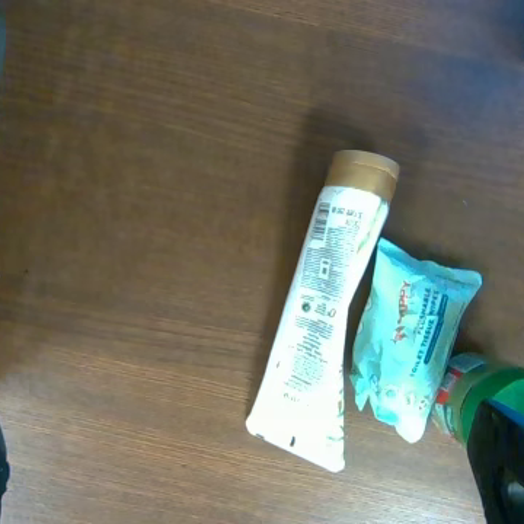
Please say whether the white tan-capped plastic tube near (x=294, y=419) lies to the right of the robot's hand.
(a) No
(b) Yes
b
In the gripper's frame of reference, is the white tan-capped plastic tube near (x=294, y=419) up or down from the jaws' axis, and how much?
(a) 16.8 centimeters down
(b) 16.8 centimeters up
a
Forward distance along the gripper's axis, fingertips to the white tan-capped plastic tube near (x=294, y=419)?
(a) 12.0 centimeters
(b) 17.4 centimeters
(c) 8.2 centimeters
b
